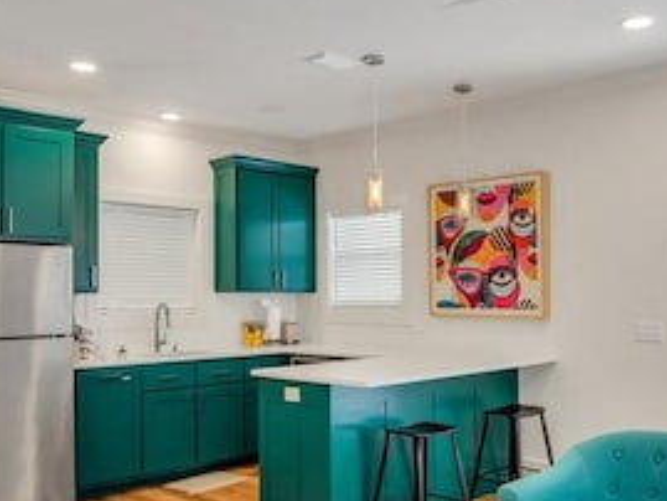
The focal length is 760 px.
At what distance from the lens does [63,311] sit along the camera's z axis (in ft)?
15.8

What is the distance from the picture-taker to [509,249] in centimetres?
532

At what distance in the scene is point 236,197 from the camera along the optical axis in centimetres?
628

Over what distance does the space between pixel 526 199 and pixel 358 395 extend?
1.97 meters

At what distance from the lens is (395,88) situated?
5166mm

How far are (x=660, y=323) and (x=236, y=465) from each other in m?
3.33

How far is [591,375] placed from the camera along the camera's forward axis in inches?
191

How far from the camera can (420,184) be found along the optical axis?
19.5ft

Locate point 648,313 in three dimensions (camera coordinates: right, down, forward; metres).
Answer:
(1.95, 0.39, 4.58)

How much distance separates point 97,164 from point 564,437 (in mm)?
3739

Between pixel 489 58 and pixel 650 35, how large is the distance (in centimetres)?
90

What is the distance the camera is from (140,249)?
613cm

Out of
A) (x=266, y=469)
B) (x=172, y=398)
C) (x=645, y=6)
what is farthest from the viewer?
(x=172, y=398)

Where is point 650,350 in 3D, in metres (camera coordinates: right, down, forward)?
(1.96, 0.62, 4.57)

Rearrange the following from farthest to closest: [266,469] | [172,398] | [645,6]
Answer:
[172,398] → [266,469] → [645,6]

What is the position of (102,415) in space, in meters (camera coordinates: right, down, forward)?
(-1.52, 1.10, 5.14)

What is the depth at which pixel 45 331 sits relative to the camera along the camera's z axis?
15.7ft

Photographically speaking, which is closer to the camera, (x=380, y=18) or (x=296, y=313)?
(x=380, y=18)

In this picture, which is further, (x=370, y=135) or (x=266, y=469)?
(x=370, y=135)

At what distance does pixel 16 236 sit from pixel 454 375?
8.96 ft

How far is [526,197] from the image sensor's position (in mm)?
5225

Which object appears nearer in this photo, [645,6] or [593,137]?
[645,6]

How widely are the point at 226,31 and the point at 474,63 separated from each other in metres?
1.49
